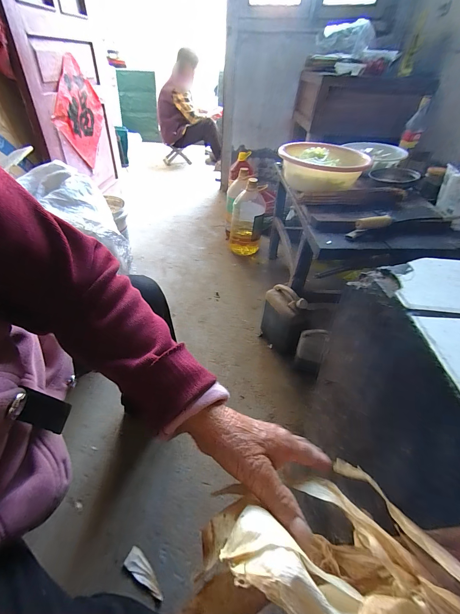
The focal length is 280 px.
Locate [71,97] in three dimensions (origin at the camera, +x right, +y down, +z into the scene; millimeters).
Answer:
(-897, -1175, 1456)

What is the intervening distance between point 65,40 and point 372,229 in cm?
184.4

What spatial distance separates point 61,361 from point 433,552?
1.472ft

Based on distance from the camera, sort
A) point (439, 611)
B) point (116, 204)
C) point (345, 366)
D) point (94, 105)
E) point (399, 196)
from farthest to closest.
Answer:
point (94, 105)
point (116, 204)
point (399, 196)
point (345, 366)
point (439, 611)

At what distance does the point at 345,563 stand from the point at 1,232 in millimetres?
368

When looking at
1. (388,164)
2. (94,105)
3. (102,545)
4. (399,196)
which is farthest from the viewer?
(94,105)

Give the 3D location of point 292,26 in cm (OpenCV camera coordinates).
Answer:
(35.7, -167.2, 164.3)

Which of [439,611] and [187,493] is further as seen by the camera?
[187,493]

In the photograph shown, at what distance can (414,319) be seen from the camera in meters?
0.249

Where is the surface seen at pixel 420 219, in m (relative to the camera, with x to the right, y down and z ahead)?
(0.523, -0.248, 0.824)

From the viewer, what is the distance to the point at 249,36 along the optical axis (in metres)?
1.653

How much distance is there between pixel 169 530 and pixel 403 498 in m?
0.548

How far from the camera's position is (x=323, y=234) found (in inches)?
31.80

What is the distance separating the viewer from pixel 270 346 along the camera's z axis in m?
1.031

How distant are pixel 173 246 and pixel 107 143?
1.122 meters

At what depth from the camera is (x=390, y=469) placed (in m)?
0.282

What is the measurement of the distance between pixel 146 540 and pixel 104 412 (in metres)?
0.330

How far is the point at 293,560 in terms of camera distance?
0.607 ft

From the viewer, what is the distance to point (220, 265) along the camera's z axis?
4.646 feet

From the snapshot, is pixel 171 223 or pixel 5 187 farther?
pixel 171 223

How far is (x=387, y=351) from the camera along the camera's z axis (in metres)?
0.281

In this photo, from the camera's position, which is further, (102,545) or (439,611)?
(102,545)

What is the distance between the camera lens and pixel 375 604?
0.210m
